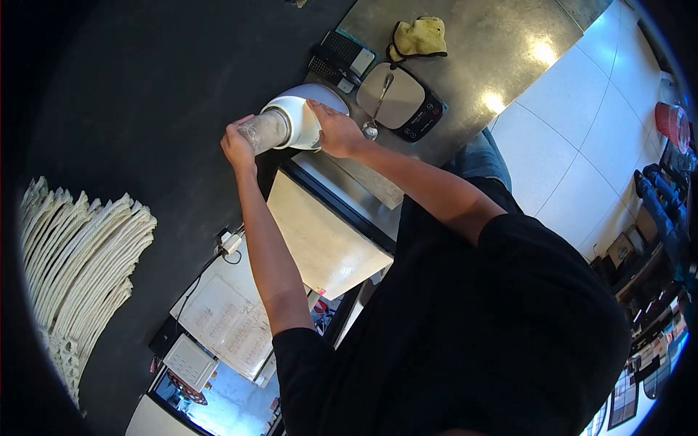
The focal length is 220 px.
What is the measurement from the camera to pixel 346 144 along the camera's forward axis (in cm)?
40.1

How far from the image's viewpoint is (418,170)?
35.2 centimetres

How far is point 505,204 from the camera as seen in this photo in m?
0.387

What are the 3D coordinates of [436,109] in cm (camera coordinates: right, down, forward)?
(17.5, -26.4, 46.7)

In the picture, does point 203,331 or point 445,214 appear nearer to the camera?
point 445,214

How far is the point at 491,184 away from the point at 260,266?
469 mm

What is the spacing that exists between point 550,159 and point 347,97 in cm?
128.5

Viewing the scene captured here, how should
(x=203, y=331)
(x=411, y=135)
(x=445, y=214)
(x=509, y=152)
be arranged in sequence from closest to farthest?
(x=445, y=214) → (x=411, y=135) → (x=203, y=331) → (x=509, y=152)

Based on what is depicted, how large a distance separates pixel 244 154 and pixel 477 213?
15.64 inches

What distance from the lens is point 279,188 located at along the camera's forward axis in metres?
0.727

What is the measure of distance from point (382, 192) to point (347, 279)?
1.373 feet

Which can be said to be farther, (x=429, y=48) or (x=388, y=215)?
(x=388, y=215)

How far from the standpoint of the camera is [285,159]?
70.8 cm

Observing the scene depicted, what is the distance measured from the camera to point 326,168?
0.771m

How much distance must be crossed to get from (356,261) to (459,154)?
516 millimetres

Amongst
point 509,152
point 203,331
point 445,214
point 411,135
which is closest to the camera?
point 445,214

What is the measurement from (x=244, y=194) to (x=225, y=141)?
0.123 meters

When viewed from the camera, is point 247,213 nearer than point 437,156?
Yes

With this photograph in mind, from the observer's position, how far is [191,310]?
0.698 metres

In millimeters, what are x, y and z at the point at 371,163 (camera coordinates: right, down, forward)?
(14, -100, 390)

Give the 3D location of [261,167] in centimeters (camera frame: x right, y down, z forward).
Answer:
(-40.8, -21.1, 81.4)

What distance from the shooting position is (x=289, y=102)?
43.5cm

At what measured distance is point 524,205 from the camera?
1187 mm
